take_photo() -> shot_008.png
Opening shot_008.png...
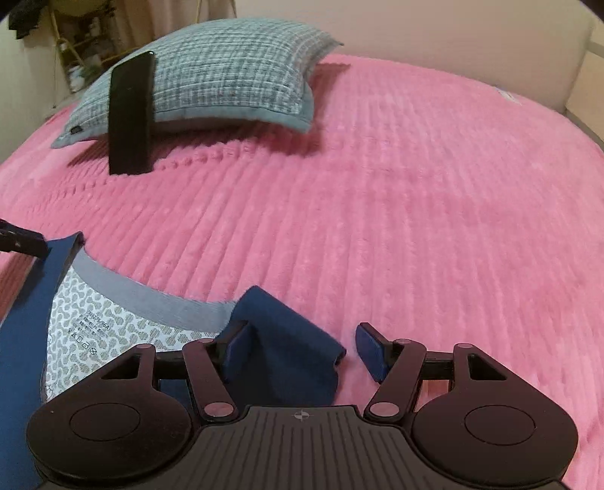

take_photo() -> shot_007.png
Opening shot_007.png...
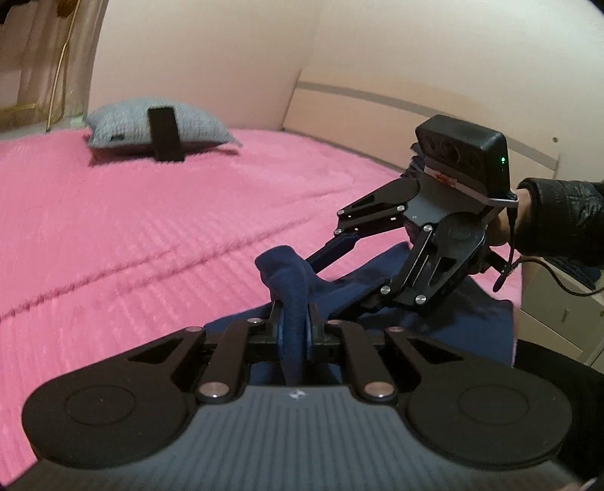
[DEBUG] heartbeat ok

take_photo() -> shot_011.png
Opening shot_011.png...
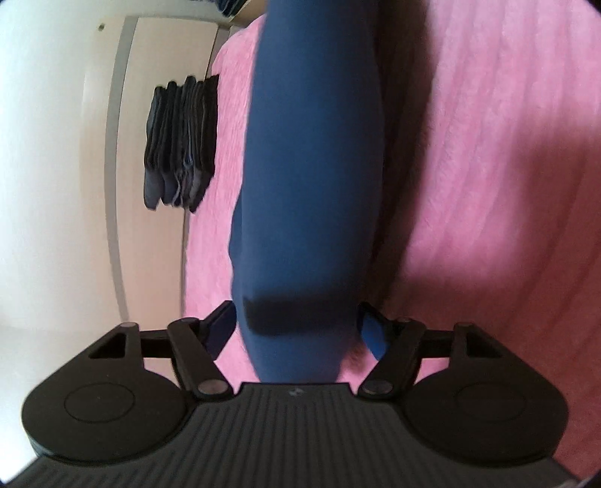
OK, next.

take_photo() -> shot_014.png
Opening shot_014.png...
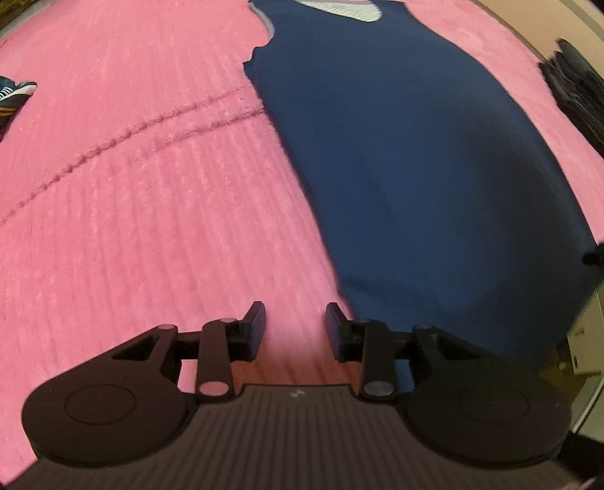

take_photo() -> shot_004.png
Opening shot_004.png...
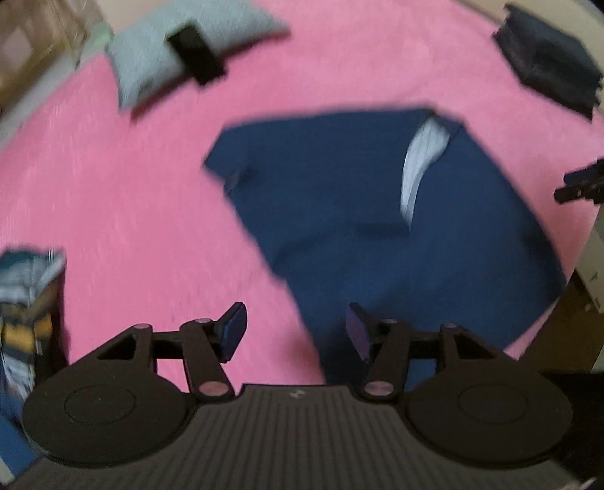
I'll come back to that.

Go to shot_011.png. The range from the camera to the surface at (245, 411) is 5.2 cm.
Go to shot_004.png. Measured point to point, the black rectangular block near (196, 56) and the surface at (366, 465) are 63.8 cm apart.
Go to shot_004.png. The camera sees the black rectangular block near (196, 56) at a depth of 45.6 cm.
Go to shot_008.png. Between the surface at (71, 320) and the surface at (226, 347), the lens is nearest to the surface at (226, 347).
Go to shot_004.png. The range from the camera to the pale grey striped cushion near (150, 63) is 43.6 cm.
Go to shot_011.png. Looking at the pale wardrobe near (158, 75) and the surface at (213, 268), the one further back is the pale wardrobe near (158, 75).
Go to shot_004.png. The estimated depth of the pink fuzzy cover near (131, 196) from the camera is 43.2 cm.
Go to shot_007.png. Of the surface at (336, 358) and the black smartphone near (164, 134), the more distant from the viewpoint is the black smartphone near (164, 134).
